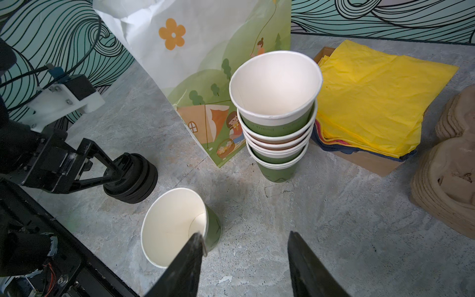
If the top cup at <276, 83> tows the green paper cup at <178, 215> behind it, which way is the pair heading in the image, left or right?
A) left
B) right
B

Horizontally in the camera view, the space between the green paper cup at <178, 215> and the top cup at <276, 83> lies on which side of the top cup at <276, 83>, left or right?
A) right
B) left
B

